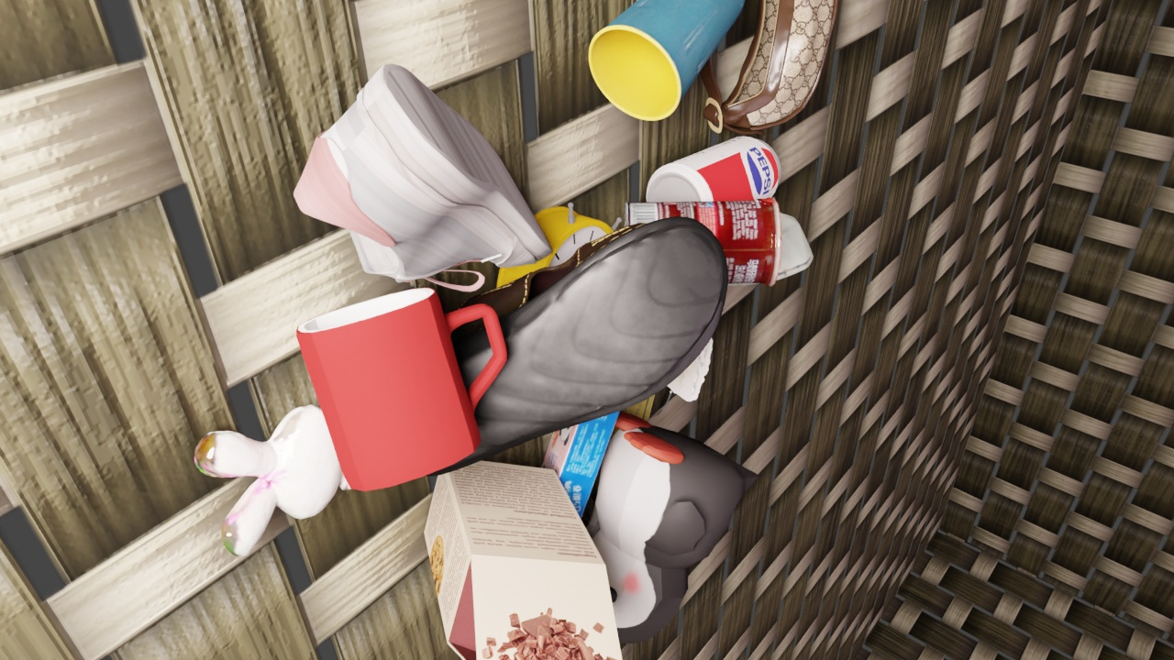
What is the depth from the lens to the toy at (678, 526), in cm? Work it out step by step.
Edge pixels: (725, 455), (621, 643)
True size across the line of sight ≈ 18.7 cm
Apparent size = √((725 - 621)² + (643 - 455)²) = 215 px
Focal length ≈ 840 px
Depth = focal length × true size / apparent size = 840 × 18.7 / 215 = 73.1 cm
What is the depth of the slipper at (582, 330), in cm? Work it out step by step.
Edge pixels: (439, 472), (711, 233)
True size across the line of sight ≈ 24.9 cm
Apparent size = √((711 - 439)² + (472 - 233)²) = 362 px
Depth = focal length × true size / apparent size = 840 × 24.9 / 362 = 57.8 cm
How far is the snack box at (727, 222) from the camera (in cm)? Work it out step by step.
Edge pixels: (627, 224), (780, 219)
True size across the line of sight ≈ 12.4 cm
Apparent size = √((780 - 627)² + (224 - 219)²) = 153 px
Depth = focal length × true size / apparent size = 840 × 12.4 / 153 = 68.1 cm
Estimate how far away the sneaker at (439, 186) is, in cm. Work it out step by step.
Edge pixels: (367, 82), (549, 254)
True size across the line of sight ≈ 14.9 cm
Apparent size = √((549 - 367)² + (254 - 82)²) = 250 px
Depth = focal length × true size / apparent size = 840 × 14.9 / 250 = 50.1 cm
